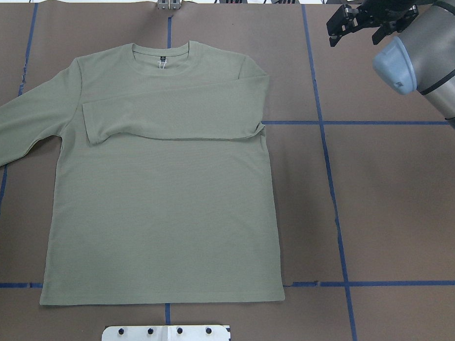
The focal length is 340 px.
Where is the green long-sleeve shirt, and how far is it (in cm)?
(159, 184), 83.4 cm
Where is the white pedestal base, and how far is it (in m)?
(110, 333), 0.709 m
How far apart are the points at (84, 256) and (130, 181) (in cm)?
20.2
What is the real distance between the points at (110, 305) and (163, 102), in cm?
50.9
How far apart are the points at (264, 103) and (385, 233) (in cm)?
42.6
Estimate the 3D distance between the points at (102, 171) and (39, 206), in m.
0.17
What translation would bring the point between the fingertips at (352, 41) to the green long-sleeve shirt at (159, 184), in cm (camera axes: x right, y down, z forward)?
-41.0, 30.7, 11.2
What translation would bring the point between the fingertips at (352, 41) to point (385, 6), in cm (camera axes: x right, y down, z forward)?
-1.8, -0.7, -14.4
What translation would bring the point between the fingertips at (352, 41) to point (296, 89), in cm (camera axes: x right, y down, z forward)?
-4.5, 5.5, 21.5
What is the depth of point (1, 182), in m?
0.83
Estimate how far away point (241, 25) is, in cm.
101.9
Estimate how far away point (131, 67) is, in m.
0.95
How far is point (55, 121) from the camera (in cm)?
87.9
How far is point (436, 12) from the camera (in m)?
0.46
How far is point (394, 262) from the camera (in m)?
0.79
